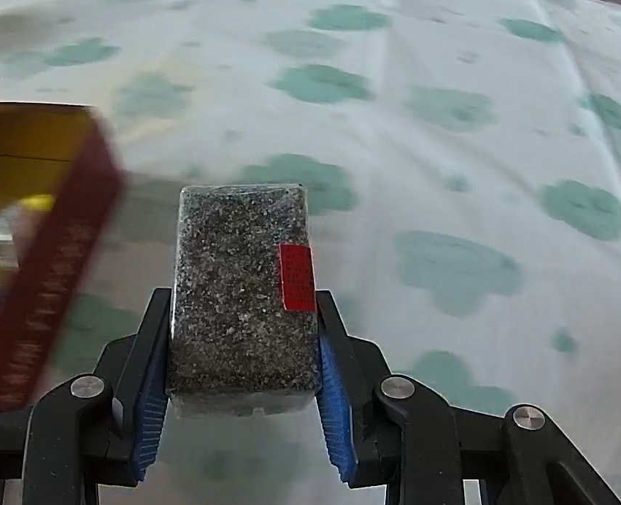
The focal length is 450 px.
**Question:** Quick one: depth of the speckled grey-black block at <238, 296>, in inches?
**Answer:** The depth is 4.1 in.

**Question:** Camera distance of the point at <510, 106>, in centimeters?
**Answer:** The camera is 28.0 cm from the point at <510, 106>.

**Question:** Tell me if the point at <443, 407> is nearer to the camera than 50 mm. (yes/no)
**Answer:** No.

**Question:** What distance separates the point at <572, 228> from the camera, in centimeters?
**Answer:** Around 22.6 cm.

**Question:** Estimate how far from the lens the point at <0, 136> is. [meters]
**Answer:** 0.228 m from the camera.

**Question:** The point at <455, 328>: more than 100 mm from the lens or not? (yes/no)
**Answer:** Yes.

